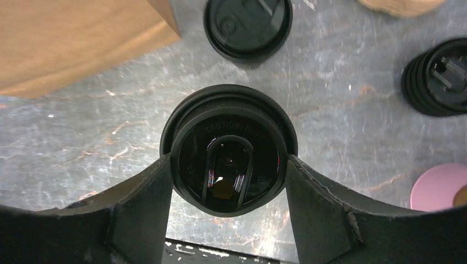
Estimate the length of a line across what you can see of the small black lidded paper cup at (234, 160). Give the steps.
True span ≈ 8.2 cm
Edges: (204, 88), (255, 208)
Span in pixels = √((255 - 204)² + (208 - 88)²) = 130 px
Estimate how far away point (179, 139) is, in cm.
13.6
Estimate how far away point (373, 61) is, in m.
0.33
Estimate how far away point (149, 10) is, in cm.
25.6
